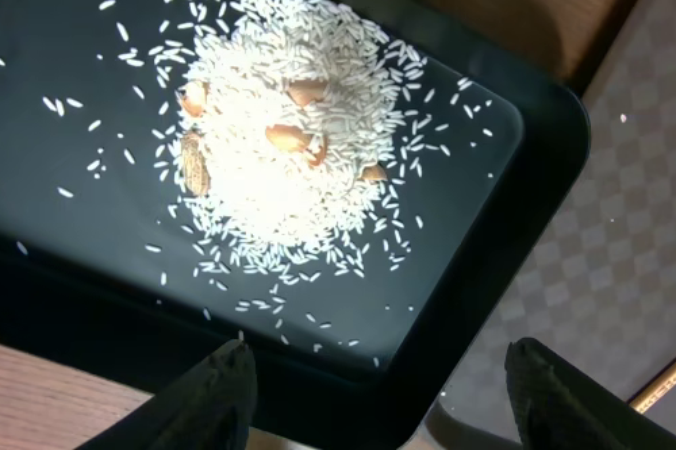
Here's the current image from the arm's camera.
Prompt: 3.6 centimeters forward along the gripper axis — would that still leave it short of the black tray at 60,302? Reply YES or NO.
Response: YES

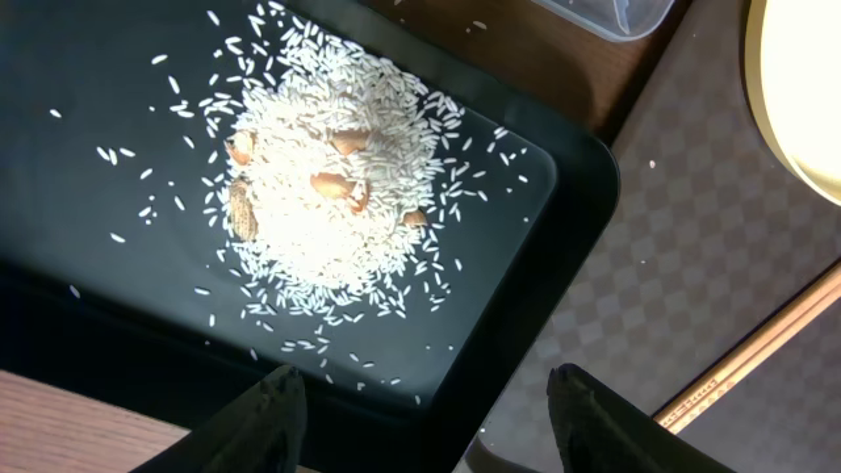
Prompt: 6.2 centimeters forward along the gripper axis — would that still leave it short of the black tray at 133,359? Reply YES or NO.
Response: YES

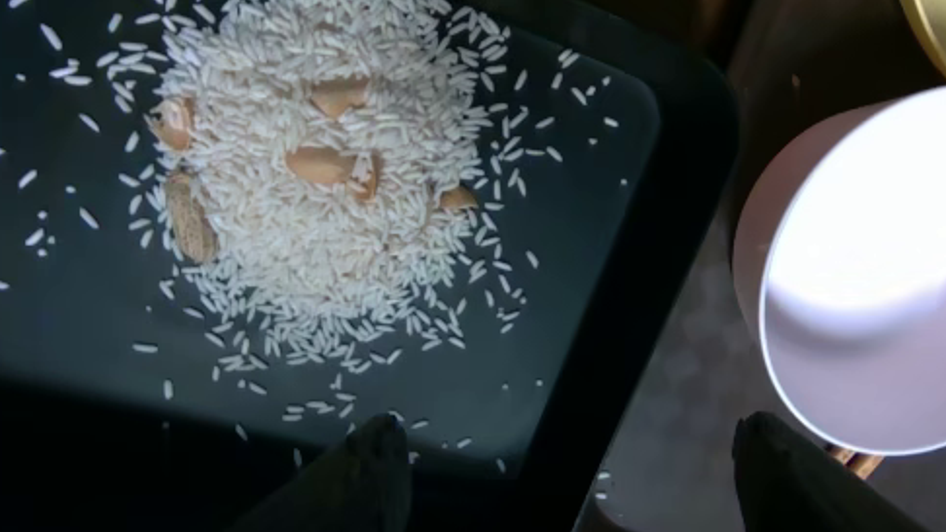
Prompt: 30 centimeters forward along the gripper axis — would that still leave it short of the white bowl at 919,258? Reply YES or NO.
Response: NO

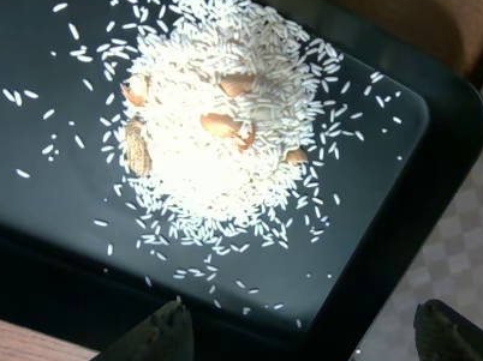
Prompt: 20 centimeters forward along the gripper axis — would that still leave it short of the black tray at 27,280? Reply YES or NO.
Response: NO

